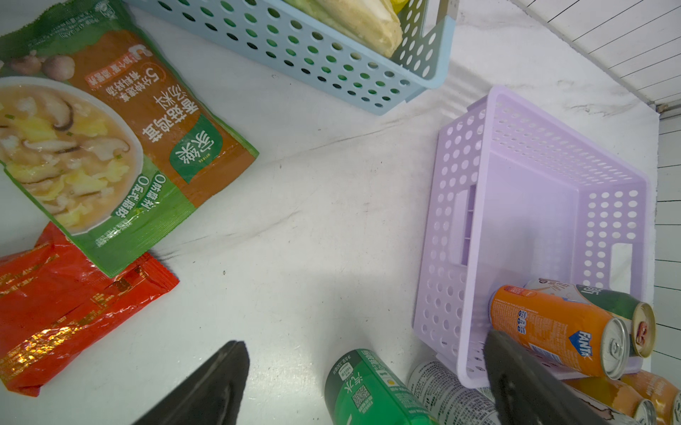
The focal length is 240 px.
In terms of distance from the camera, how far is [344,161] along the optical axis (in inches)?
9.69

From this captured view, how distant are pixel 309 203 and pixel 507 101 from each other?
0.692 feet

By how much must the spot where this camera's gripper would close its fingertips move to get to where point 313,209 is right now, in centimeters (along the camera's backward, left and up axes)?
(-13.8, 3.8, 5.4)

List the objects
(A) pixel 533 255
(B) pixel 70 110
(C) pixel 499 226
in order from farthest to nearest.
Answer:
(A) pixel 533 255
(C) pixel 499 226
(B) pixel 70 110

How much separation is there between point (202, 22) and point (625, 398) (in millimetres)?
529

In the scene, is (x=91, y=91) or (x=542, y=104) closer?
(x=91, y=91)

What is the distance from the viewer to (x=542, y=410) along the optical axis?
63 mm

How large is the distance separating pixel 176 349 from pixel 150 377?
0.023 meters

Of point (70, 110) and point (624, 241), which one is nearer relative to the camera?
point (70, 110)

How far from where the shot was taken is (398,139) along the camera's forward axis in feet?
0.893

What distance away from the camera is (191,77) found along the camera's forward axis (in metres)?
0.195

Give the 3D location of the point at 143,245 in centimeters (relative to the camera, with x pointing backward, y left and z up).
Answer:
(-16.6, 14.6, -2.1)

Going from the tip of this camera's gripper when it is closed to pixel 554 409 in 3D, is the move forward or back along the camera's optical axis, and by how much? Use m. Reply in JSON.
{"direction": "back", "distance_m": 0.036}

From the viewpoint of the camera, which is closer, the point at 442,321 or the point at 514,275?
the point at 442,321

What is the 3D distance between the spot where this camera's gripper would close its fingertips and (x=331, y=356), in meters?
0.167

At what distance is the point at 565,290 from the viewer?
0.300m

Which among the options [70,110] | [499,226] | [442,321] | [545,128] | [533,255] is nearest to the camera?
[70,110]

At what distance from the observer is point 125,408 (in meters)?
0.175

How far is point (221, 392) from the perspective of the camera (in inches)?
3.16

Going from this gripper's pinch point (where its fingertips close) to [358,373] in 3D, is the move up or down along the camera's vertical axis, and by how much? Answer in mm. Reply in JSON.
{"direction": "down", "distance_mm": 79}

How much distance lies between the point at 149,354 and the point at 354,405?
0.526 ft

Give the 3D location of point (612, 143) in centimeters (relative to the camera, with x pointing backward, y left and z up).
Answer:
(-46.3, -50.4, 12.8)

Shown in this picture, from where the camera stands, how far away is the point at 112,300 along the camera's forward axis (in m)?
0.164

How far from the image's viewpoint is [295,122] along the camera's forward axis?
227 mm

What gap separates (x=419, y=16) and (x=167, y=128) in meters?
0.240

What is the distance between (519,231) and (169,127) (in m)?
0.423

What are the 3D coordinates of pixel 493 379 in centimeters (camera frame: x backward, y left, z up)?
(-8.5, -5.0, -5.6)
